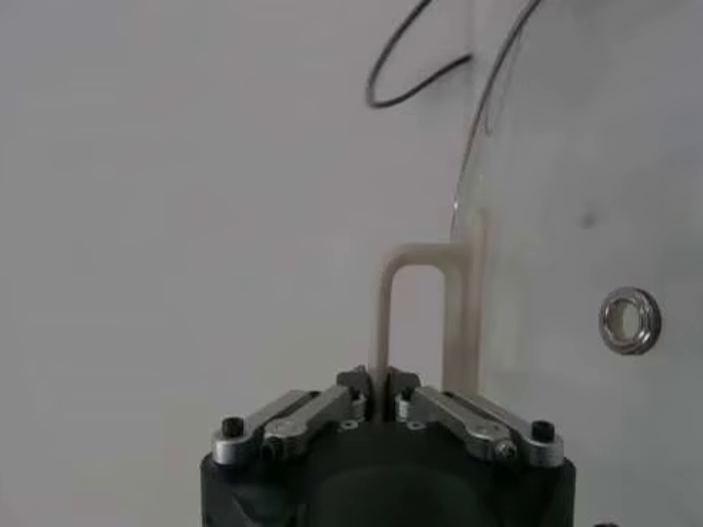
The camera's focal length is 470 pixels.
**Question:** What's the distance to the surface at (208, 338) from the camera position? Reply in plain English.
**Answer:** Approximately 56.4 centimeters.

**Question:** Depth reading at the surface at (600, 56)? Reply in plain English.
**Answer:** Roughly 30.1 centimeters.

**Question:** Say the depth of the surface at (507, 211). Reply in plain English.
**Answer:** It's about 45.1 centimeters away.

